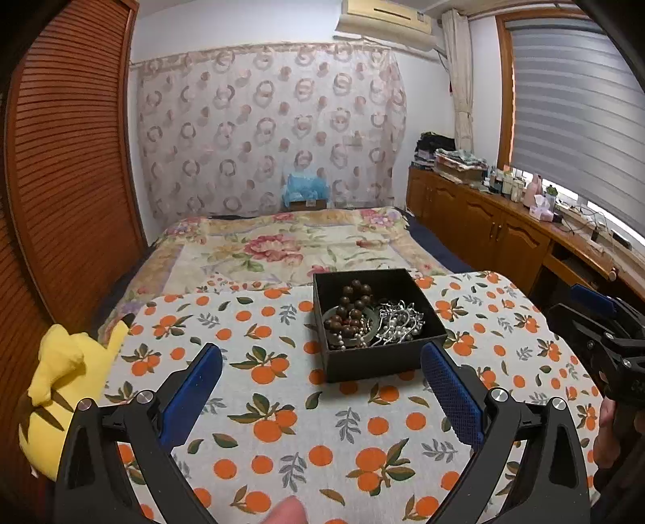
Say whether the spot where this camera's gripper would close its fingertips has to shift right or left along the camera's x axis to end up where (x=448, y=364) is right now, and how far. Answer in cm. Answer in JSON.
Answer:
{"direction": "right", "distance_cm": 5.1}

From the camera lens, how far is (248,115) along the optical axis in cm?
161.0

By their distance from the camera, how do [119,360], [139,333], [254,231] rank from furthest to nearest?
[254,231] → [139,333] → [119,360]

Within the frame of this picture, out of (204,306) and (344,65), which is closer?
(204,306)

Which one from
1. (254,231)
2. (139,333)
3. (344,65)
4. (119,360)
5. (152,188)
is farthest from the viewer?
(152,188)

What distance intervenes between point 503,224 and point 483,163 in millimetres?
599

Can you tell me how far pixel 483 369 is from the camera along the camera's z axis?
0.805ft

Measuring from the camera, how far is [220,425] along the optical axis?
19.4cm

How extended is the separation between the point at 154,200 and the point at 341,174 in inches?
66.02

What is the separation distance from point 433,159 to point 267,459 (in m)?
2.225

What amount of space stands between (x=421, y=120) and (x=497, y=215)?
124.3cm

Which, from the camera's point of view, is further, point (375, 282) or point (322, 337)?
point (375, 282)

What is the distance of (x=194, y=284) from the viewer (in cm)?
82.3

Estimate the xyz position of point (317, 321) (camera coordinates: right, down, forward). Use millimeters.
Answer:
(-6, 56, 294)

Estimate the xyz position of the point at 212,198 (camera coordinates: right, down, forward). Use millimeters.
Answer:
(-933, -645, 1894)

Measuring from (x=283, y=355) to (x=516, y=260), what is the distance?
1.442 m

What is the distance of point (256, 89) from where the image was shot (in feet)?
4.926

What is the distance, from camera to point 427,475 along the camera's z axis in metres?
0.153

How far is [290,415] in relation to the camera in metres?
0.211

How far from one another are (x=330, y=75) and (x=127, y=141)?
62.51 inches

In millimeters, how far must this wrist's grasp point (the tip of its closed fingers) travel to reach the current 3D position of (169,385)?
81

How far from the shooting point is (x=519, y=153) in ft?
4.229

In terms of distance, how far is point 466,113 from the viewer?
1.514m

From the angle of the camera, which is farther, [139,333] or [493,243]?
[493,243]

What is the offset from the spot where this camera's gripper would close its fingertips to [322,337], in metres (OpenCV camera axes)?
(0.000, 0.029, 0.116)

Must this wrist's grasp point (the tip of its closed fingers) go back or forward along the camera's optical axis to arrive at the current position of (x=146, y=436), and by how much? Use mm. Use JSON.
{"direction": "back", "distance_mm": 87}

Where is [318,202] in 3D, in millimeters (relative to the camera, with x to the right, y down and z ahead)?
(-28, -579, 1947)
